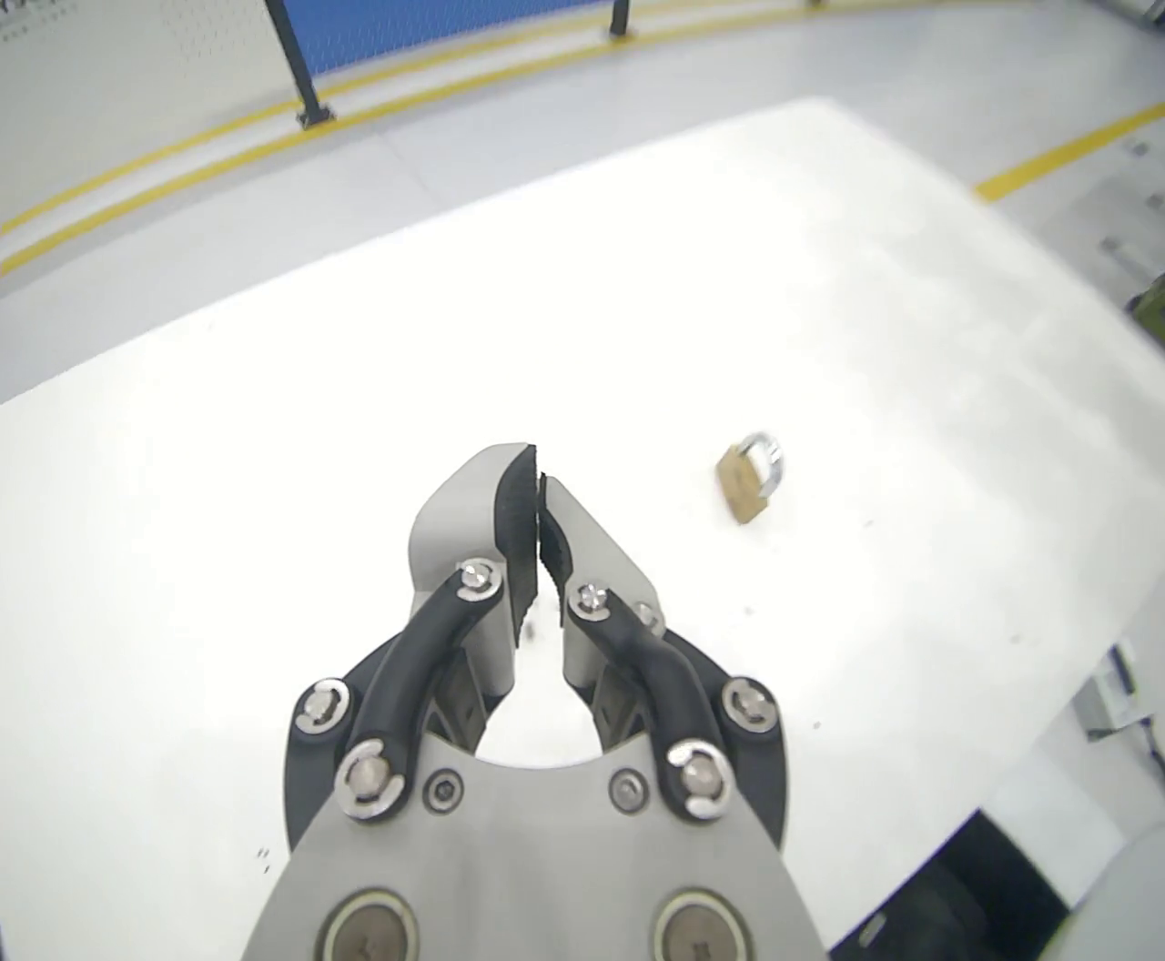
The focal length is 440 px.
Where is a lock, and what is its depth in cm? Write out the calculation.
Position in the image: (753, 482)
Edges: (737, 443), (767, 504)
Size in the image = √((767 − 737)² + (504 − 443)²) = 68 px
True size ≈ 4.1 cm
Distance = focal length × true size ÷ size in the image = 440 × 4.1 ÷ 68 = 26.5 cm
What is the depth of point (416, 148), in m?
1.461
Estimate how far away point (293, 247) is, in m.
1.277
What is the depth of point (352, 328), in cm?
35.6
